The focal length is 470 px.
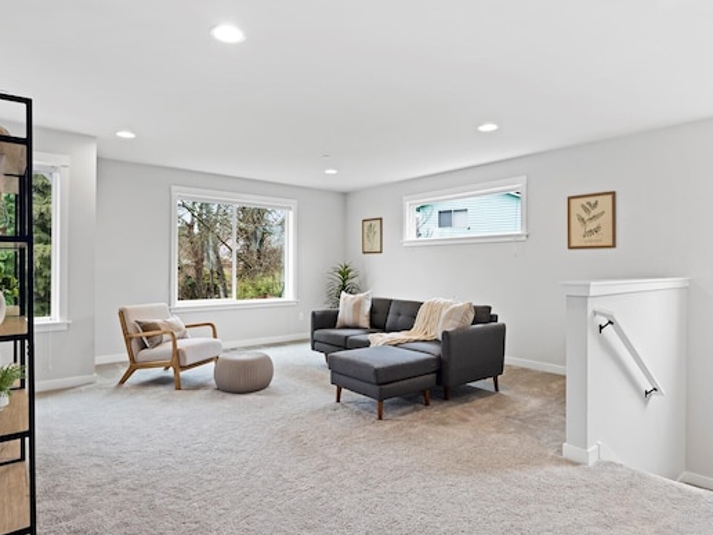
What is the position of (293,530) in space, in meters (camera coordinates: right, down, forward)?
(-0.29, 1.21, 2.16)

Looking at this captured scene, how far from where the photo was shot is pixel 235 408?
3952 millimetres

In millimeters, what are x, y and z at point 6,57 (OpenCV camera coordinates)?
(-2225, -1333, 3002)

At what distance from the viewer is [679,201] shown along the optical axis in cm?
441

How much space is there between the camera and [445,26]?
2.63 m

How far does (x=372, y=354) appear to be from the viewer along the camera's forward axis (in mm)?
4024

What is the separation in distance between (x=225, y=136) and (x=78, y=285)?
2.08 metres

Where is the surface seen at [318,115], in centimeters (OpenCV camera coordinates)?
(-33, -132, 413)

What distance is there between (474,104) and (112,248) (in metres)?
4.53

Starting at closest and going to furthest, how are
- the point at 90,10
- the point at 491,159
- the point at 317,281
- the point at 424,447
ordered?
1. the point at 90,10
2. the point at 424,447
3. the point at 491,159
4. the point at 317,281

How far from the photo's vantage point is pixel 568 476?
274 centimetres

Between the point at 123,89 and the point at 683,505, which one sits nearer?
the point at 683,505

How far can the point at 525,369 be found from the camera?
5.49 metres

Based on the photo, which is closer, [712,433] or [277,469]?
[277,469]

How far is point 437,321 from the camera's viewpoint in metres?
4.85

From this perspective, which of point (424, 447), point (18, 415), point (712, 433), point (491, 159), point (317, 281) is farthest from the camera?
point (317, 281)

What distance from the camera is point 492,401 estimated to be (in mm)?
4201

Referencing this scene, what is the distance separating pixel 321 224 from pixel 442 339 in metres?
4.32

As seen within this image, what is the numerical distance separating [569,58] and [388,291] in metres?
4.78

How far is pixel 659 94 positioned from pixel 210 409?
14.2ft

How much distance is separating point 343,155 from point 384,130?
1.07 m

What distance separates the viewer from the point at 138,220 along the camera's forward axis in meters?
6.01

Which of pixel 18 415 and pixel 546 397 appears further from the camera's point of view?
pixel 546 397
